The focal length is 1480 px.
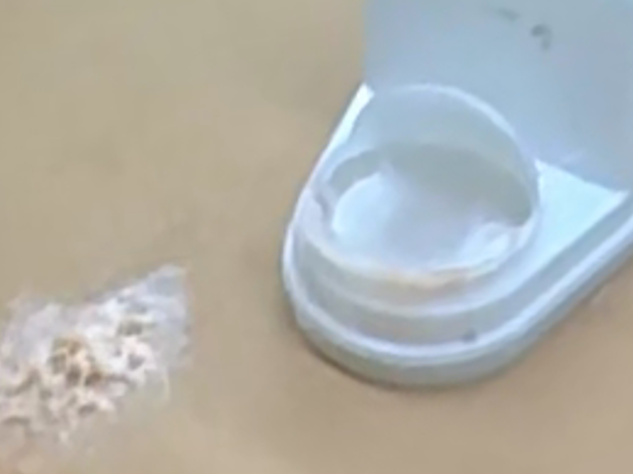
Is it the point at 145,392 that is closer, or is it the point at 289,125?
the point at 145,392

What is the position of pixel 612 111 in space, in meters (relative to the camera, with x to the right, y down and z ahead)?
(0.084, -0.036, 0.418)

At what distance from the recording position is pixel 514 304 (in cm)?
41.5

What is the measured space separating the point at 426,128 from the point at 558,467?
11.0 cm

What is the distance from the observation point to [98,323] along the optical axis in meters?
0.440

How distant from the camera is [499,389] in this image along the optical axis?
42.3cm

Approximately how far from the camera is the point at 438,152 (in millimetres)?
448

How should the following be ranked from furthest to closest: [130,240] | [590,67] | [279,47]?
[279,47], [130,240], [590,67]

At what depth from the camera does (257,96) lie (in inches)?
20.16

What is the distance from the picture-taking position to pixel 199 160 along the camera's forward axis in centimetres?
49.3

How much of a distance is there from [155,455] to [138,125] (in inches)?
5.22

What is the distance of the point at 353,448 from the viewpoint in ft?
1.347

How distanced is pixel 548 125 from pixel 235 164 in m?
0.113

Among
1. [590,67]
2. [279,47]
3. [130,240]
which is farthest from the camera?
[279,47]

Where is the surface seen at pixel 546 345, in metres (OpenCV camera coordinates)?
(0.067, 0.032, 0.433)

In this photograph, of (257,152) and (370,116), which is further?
(257,152)

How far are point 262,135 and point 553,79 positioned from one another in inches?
4.63

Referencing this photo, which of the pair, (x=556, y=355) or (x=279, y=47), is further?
(x=279, y=47)

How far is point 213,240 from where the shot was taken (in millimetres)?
466

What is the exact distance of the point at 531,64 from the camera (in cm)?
41.9

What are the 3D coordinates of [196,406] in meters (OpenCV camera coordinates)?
(-0.033, 0.047, 0.422)

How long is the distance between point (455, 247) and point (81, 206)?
12.5 cm

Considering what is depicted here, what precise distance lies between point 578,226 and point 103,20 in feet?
0.678
